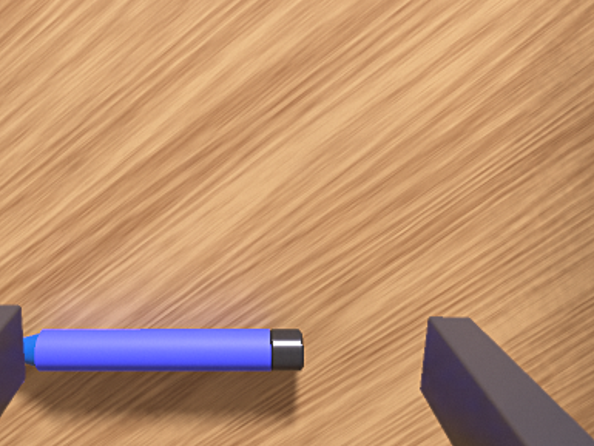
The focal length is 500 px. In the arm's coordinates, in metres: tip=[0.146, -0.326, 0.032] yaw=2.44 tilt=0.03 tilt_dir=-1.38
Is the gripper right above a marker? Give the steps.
Marker: pixel (167, 349)
Going straight down, the gripper lands at: (231, 221)
Offset right in the picture ≈ -0.025 m
Offset up in the picture ≈ -0.050 m
Picture right, in the arm's axes = (cos(yaw), sin(yaw)) = (cos(2.44), sin(2.44)) = (-0.764, 0.645)
Picture up, in the arm's axes = (-sin(yaw), cos(yaw)) = (-0.645, -0.764)
Move = offset right * picture right + offset up * picture up = -0.025 * (-0.764, 0.645) + (-0.050) * (-0.645, -0.764) = (0.051, 0.022) m
Goal = tip + move = (0.146, -0.326) + (0.051, 0.022) = (0.197, -0.304) m
Distance to move = sqrt(0.051^2 + 0.022^2) = 0.056 m
Lined up (within 0.02 m)? 0.056 >= 0.02, so no
